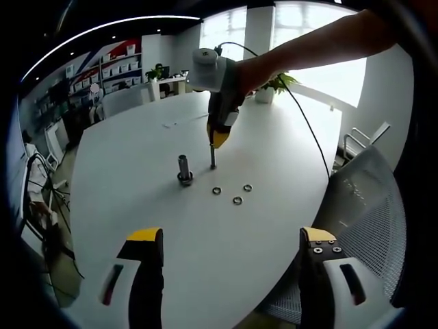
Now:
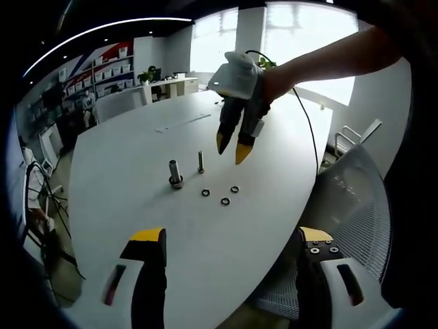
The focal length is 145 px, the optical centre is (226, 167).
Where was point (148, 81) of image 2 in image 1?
[156, 78]
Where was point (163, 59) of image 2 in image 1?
[172, 57]
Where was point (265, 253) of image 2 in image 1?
[278, 255]
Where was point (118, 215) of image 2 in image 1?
[122, 212]
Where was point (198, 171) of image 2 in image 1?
[210, 168]
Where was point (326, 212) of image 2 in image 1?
[338, 214]
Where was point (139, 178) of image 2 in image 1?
[146, 174]
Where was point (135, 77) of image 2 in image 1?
[143, 75]
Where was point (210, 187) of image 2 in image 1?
[221, 185]
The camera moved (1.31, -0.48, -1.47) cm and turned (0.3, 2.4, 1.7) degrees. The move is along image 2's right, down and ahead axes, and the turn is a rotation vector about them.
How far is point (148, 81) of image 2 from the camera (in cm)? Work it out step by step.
Same point in image 1: (156, 78)
Lens distortion: too large to triangulate
Estimated depth: about 247.0 cm
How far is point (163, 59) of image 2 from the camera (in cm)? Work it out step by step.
Same point in image 1: (172, 57)
Lens distortion: too large to triangulate
Estimated depth: about 361.3 cm
